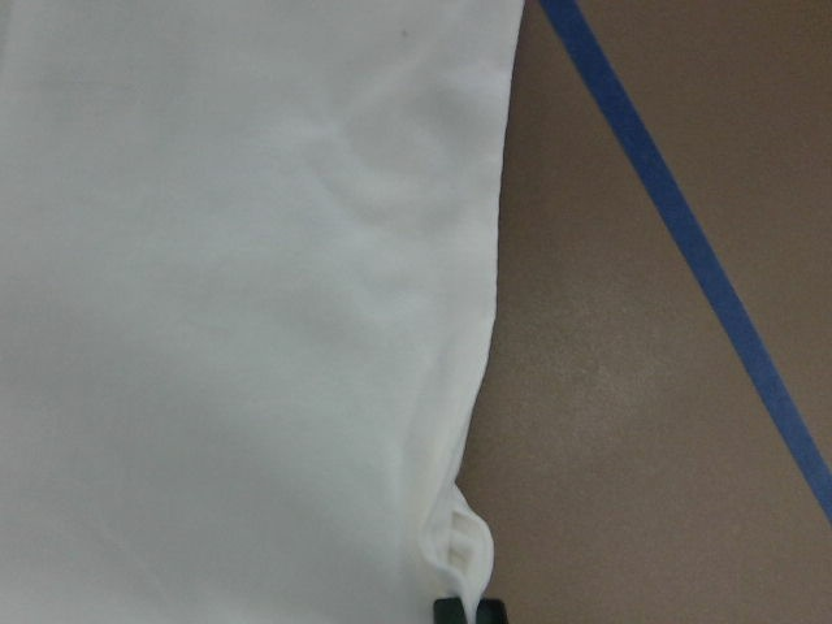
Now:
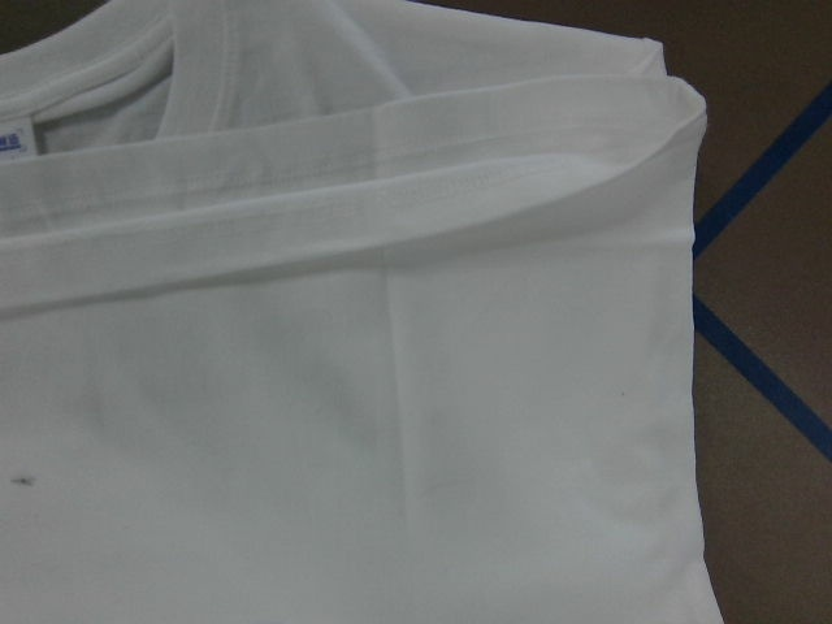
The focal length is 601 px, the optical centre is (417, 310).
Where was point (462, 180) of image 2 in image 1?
out of view
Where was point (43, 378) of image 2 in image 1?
out of view
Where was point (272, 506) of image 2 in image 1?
out of view
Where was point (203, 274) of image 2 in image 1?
out of view
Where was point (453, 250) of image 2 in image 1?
out of view
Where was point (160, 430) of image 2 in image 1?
out of view
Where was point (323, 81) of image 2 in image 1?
out of view
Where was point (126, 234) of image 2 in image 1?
out of view
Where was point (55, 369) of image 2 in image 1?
out of view
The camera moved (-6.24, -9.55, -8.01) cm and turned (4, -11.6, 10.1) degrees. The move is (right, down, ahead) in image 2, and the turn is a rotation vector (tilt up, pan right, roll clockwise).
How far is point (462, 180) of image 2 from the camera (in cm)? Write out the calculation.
In image 1: out of view, so can't triangulate
Depth ~ 24.5 cm
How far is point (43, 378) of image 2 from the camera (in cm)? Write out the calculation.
In image 1: out of view, so can't triangulate
Depth ~ 25.7 cm
